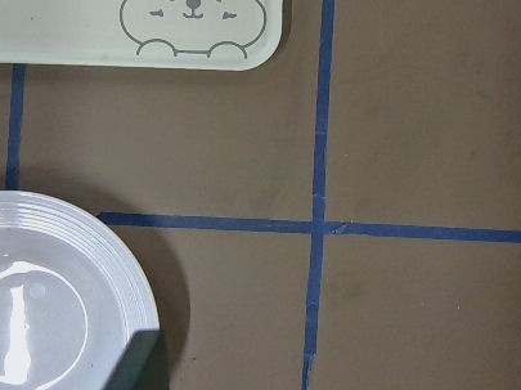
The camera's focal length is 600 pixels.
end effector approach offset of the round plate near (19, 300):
29.8 centimetres.
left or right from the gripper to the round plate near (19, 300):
Left.
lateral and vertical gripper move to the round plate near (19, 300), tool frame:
23.4 centimetres left; 11.5 centimetres down.
